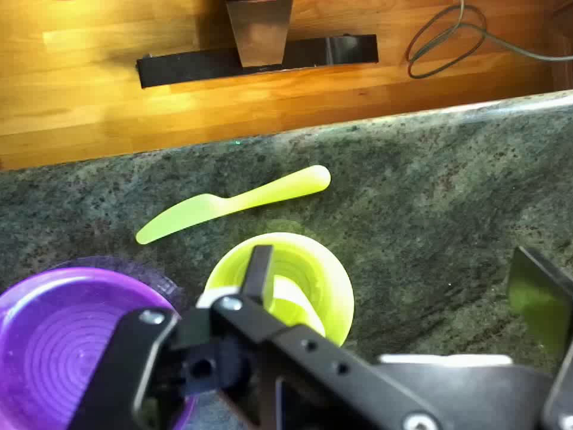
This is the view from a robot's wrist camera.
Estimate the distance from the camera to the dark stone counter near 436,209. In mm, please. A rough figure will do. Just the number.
392
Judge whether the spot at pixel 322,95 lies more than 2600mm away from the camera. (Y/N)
N
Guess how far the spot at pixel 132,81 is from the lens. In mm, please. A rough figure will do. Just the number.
1252
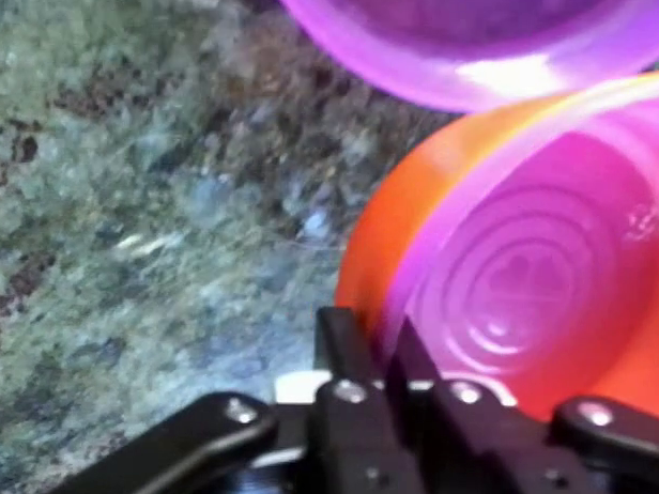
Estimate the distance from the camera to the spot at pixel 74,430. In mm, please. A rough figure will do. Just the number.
282
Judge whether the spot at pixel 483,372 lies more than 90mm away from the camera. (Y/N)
Y
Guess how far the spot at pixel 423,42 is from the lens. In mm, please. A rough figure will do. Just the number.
264
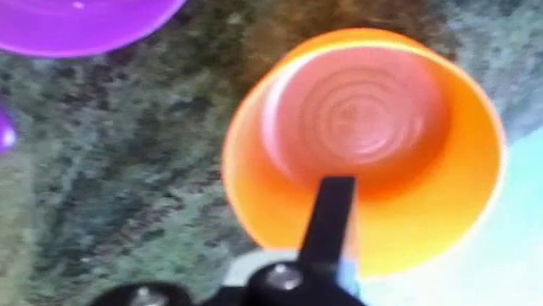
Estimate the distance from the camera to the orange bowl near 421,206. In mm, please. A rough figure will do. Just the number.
367
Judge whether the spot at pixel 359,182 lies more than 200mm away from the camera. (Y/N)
Y
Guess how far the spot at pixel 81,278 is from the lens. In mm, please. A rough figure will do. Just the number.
415
